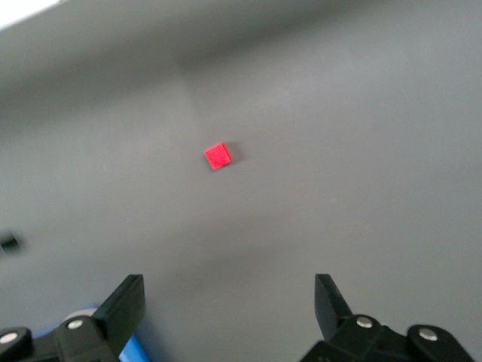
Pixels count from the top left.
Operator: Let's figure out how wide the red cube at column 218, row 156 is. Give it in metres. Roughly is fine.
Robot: 0.04
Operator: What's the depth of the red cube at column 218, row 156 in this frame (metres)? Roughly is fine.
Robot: 0.55
